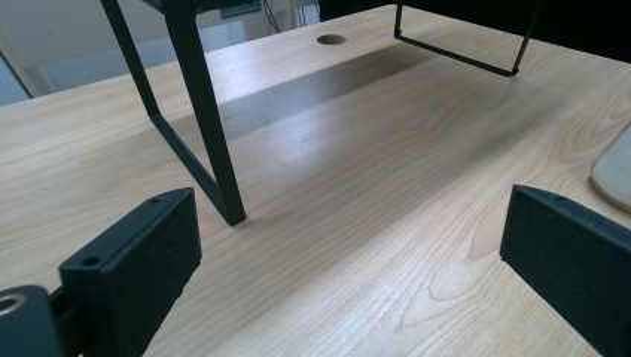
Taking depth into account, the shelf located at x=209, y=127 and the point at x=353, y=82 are 9.7 inches apart.
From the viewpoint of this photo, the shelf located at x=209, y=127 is 6.7 inches away.
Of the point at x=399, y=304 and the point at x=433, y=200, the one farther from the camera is the point at x=433, y=200.
